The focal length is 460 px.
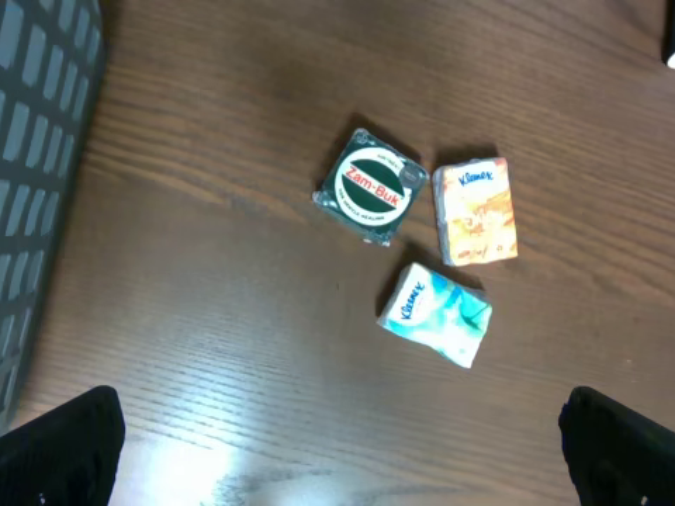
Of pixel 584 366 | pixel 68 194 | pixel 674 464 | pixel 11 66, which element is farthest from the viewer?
pixel 584 366

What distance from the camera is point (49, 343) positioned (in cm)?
31.8

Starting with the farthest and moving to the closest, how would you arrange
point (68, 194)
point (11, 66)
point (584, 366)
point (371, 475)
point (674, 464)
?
point (584, 366) → point (371, 475) → point (68, 194) → point (11, 66) → point (674, 464)

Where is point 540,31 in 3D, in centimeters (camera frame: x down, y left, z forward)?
(-17.9, -16.4, 36.6)

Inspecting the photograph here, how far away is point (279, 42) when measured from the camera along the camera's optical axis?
0.34m

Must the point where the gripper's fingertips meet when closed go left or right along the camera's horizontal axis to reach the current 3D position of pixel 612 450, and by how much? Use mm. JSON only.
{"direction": "right", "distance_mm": 46}

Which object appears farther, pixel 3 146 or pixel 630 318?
pixel 630 318

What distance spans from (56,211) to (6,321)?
7.4 centimetres

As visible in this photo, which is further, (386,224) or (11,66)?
(386,224)

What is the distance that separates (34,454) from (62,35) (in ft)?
0.76

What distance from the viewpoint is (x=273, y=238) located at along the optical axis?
33.9cm

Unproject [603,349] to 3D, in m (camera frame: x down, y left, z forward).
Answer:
(0.080, -0.222, 0.377)

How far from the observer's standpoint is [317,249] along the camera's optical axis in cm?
34.4

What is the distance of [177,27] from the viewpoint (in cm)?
32.8

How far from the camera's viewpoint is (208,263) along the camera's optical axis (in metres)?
0.33

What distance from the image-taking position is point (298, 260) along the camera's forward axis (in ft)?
1.12

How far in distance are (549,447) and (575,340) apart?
0.09m

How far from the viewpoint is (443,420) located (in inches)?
14.13

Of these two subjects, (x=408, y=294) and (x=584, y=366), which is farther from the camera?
(x=584, y=366)

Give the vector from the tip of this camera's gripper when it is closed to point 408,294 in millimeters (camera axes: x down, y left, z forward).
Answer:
(-5, -51, 227)

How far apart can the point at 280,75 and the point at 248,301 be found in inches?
6.67

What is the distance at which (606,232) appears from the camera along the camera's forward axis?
37.6cm

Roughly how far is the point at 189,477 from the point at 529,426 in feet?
0.88

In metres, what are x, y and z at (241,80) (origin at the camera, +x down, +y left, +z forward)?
(-0.126, 0.071, 0.335)

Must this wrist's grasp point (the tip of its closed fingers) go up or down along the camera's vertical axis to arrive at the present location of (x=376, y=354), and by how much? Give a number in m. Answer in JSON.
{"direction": "down", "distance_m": 0.044}

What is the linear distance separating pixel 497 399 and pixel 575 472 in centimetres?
29.9

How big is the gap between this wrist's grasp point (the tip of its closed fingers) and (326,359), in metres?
0.26
